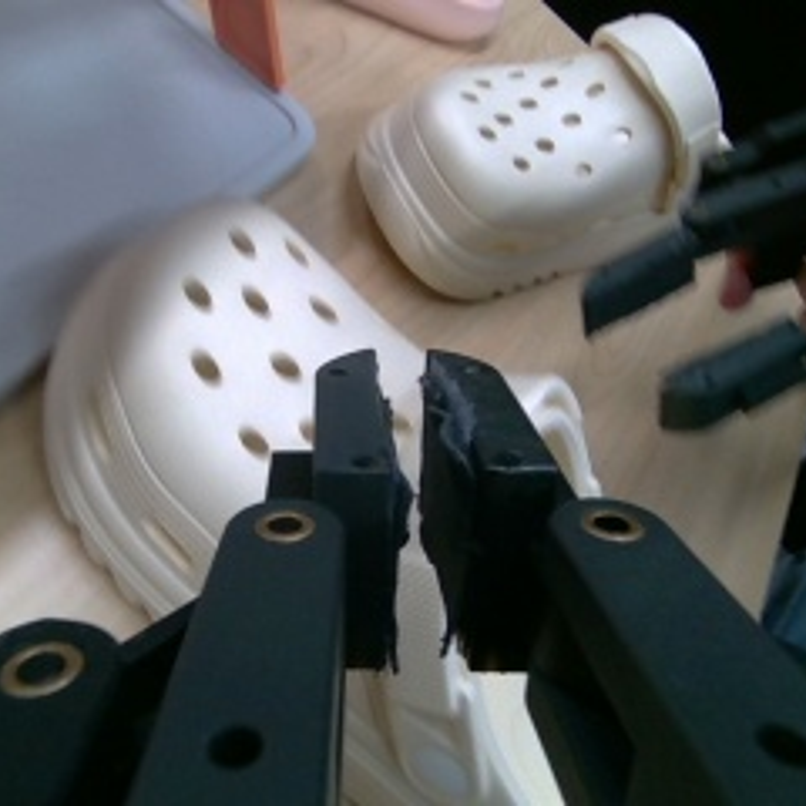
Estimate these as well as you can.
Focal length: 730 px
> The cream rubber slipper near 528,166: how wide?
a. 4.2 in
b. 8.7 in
a
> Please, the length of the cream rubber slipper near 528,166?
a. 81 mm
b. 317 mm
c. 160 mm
c
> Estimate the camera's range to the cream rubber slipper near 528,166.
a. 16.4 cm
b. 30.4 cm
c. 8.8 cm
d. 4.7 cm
b
